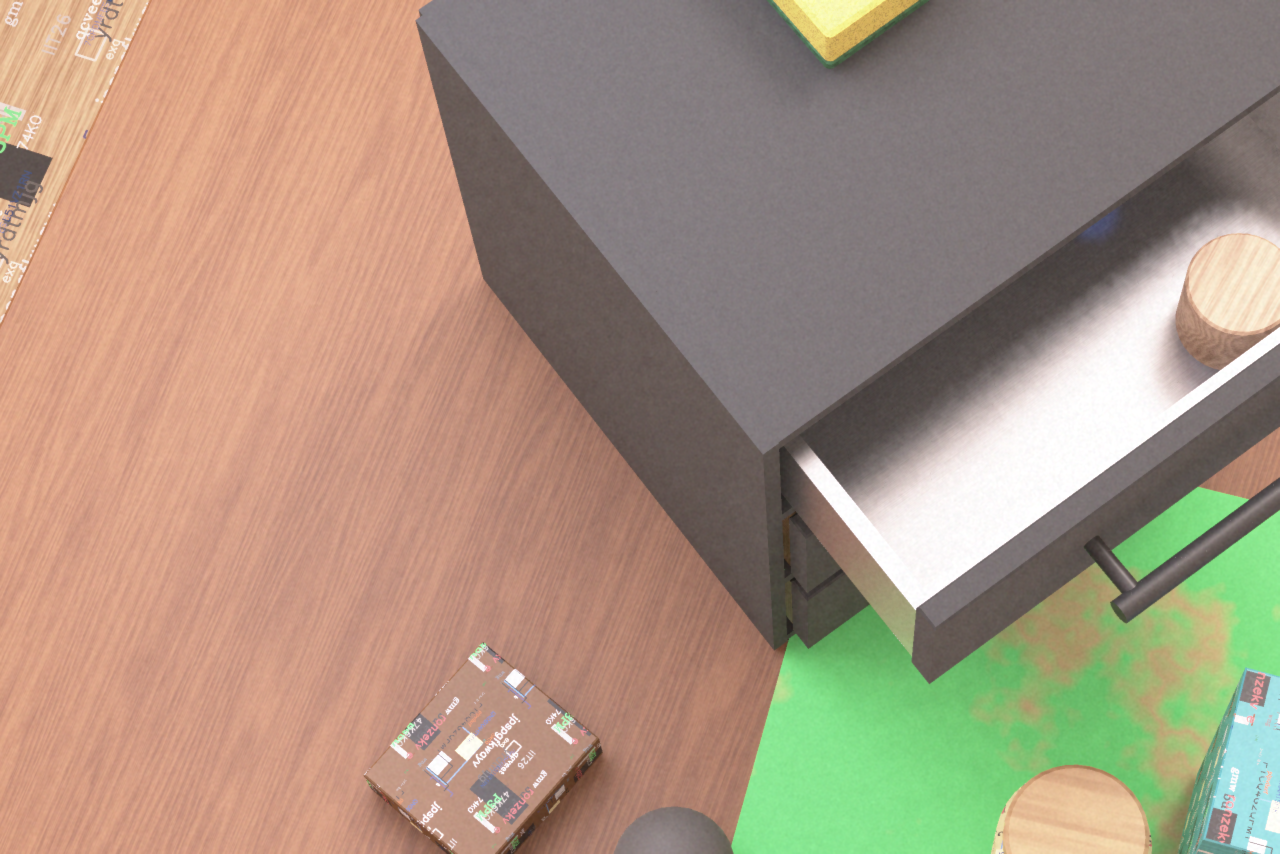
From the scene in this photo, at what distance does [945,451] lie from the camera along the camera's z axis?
134.8cm

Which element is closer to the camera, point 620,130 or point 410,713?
point 620,130

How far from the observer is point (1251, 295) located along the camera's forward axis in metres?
1.318

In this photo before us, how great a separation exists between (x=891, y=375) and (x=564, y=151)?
174 millimetres

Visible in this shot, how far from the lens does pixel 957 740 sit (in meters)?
1.502

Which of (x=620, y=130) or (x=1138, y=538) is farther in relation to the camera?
(x=1138, y=538)

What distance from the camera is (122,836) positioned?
151.0cm

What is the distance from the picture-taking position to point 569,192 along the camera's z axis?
1.302m

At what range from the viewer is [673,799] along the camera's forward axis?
150.2 centimetres

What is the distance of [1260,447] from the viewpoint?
5.069 feet

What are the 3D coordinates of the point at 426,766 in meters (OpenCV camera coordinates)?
(-0.099, 0.158, 1.483)

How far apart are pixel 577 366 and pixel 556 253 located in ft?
0.461

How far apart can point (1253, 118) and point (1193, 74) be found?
0.095 meters

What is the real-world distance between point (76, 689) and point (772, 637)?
1.106ft

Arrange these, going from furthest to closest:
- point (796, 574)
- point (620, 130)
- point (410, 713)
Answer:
point (410, 713) → point (796, 574) → point (620, 130)

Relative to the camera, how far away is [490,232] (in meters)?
1.493

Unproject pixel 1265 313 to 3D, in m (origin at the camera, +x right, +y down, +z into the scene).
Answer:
(0.258, -0.047, 1.315)

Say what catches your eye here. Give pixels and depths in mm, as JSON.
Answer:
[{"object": "cylinder", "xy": [1229, 298], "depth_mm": 1318}]
